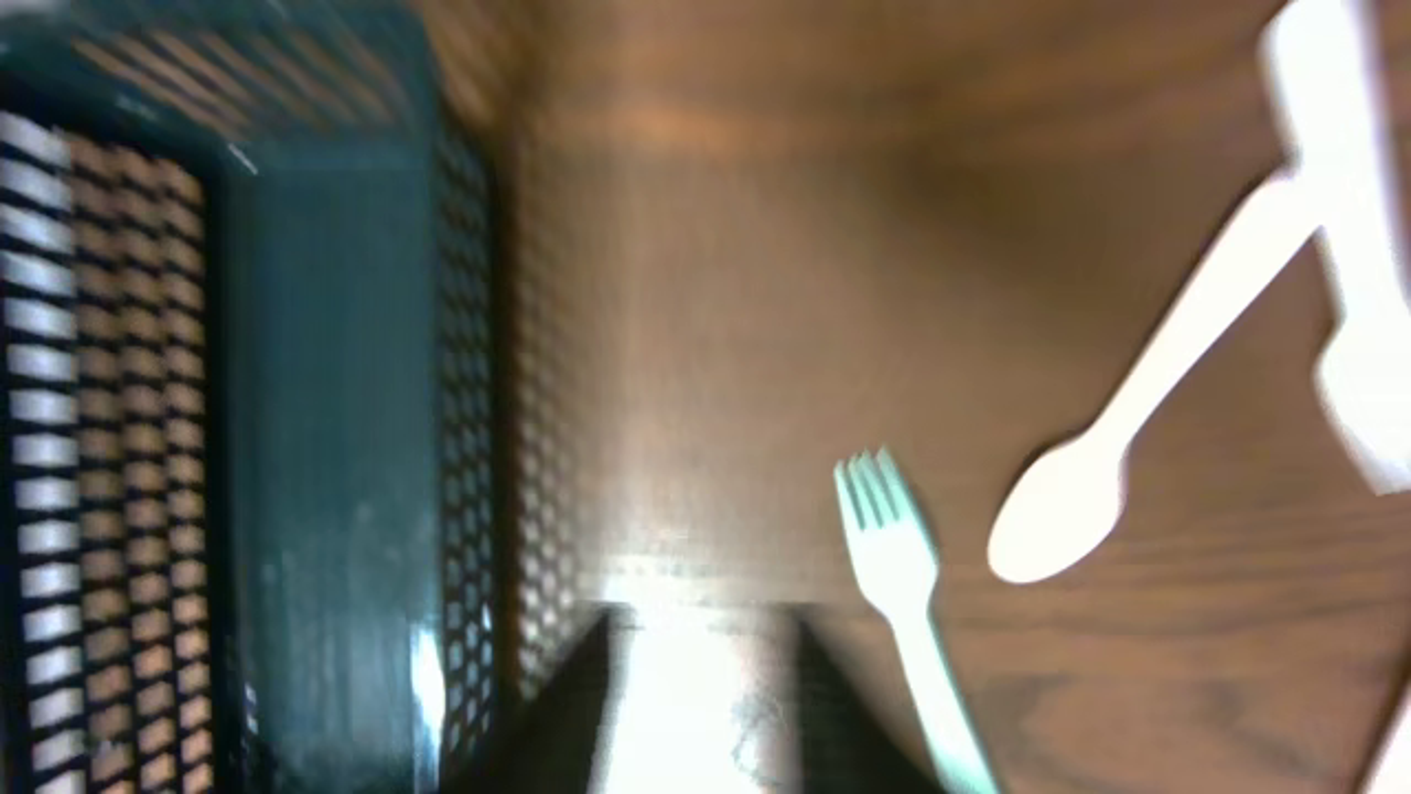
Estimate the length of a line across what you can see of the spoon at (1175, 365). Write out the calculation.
True size ≈ 15.7 cm
Endpoints: (1005, 578), (1308, 202)
Size in the image = √((1308 - 1005)² + (578 - 202)²) = 483 px
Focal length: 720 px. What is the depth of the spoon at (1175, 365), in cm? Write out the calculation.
Distance from the camera = focal length × true size / size in the image = 720 × 15.7 / 483 = 23.4 cm
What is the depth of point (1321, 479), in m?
0.23
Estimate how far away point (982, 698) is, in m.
0.25
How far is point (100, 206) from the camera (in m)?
0.23
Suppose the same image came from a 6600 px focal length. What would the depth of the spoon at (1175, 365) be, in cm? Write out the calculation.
Distance from the camera = focal length × true size / size in the image = 6600 × 15.7 / 483 = 214.5 cm
